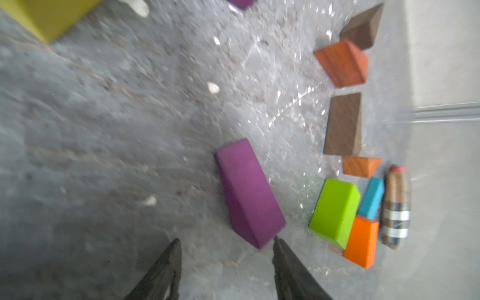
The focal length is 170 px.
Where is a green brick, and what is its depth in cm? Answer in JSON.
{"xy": [337, 205], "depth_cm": 18.2}
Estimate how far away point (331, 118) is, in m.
0.196
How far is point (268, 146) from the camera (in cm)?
13.8
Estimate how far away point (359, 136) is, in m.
0.181
